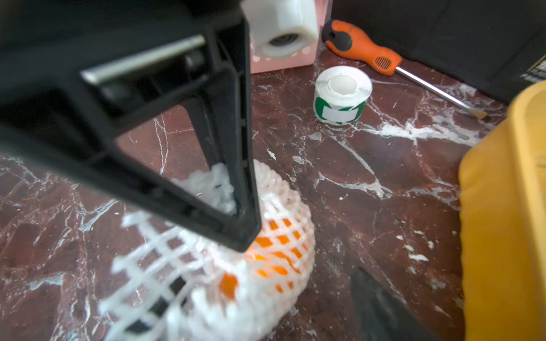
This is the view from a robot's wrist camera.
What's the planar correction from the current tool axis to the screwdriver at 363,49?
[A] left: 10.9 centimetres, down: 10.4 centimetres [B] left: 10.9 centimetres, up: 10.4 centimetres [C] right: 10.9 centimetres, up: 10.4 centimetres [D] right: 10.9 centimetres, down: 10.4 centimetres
C
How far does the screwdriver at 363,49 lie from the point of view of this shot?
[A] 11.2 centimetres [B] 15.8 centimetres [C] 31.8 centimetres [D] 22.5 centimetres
D
